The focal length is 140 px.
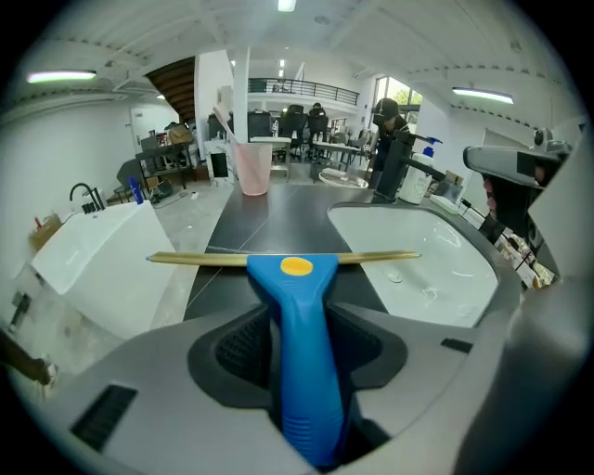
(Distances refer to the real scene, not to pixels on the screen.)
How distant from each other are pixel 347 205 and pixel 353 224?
0.07 meters

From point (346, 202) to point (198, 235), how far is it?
5.411ft

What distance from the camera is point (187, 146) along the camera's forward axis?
2268 millimetres

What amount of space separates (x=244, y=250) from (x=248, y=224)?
0.201ft

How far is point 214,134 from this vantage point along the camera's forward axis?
7.884 ft

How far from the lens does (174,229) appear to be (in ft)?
4.75

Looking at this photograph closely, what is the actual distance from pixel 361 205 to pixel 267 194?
226 millimetres

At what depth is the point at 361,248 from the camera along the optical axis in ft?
0.69

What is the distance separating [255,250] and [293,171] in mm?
3479

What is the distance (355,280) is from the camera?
15.7 centimetres

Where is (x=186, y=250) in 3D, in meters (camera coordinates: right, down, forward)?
(-1.128, 0.156, 1.222)

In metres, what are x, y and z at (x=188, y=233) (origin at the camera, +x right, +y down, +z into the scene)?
(-1.260, -0.018, 1.418)

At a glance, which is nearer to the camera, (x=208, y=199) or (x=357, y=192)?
(x=357, y=192)

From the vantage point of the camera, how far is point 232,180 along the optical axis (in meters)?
2.51

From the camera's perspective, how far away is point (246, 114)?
2154mm

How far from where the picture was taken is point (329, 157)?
3191mm

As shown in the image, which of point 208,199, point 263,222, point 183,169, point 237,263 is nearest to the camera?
point 237,263

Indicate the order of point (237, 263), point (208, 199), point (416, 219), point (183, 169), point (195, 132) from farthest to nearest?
1. point (195, 132)
2. point (183, 169)
3. point (208, 199)
4. point (416, 219)
5. point (237, 263)

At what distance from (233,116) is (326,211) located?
10.332 feet

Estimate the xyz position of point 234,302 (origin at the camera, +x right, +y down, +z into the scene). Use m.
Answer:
(-0.063, 0.070, 0.129)

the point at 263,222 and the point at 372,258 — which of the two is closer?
the point at 372,258

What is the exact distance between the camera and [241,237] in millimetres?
202

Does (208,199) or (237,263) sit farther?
(208,199)
